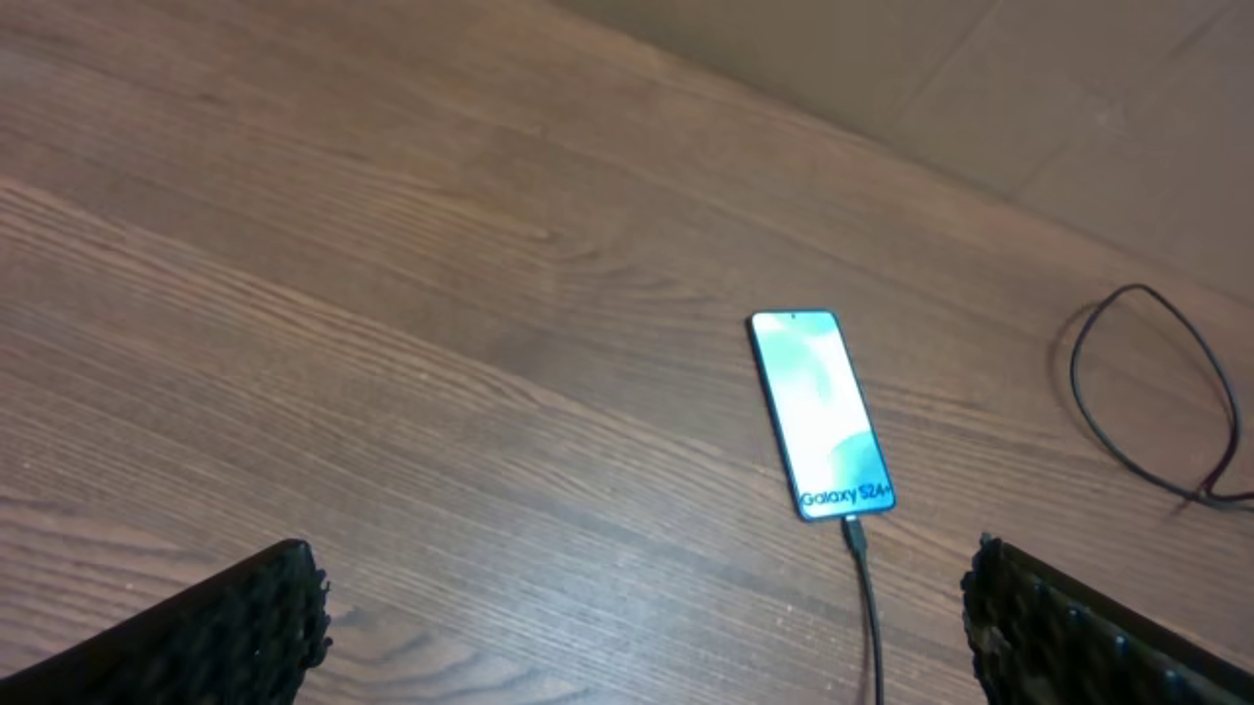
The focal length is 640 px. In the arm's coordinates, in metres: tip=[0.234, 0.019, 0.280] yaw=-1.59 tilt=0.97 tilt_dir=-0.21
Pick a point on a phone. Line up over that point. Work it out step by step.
Phone: at (825, 431)
Going straight down, the gripper lands at: (483, 657)
Gap right in the picture ~ 0.221 m
Gap up in the picture ~ 0.148 m
Picture right, in the arm's axes = (cos(yaw), sin(yaw)) = (cos(-1.59), sin(-1.59)) = (-0.019, -1.000)
Picture up, in the arm's axes = (-sin(yaw), cos(yaw)) = (1.000, -0.019)
Move = gap right * picture right + gap up * picture up = 0.221 * (-0.019, -1.000) + 0.148 * (1.000, -0.019) = (0.144, -0.224) m
Target = tip + move = (0.234, 0.019) + (0.144, -0.224) = (0.378, -0.205) m
Distance to move = sqrt(0.144**2 + (-0.224)**2) = 0.266 m
Lined up before moving (within 0.02 m)? 0.266 >= 0.02, so no
